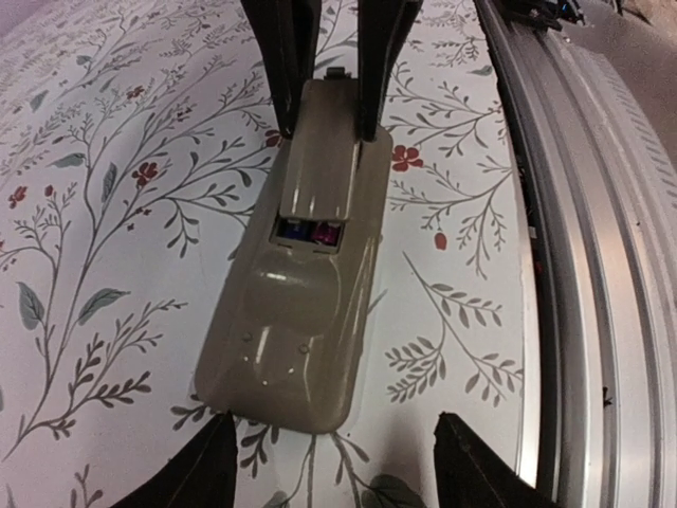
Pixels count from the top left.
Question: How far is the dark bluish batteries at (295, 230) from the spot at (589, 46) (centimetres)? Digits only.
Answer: 38.3

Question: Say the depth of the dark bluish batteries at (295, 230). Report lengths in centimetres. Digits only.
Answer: 11.8

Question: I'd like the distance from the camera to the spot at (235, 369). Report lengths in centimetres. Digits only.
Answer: 9.6

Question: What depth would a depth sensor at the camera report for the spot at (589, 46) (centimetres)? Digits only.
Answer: 27.4

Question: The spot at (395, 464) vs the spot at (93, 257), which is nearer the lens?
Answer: spot at (395, 464)

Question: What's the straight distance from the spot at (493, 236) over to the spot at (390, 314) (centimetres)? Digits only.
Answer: 6.0

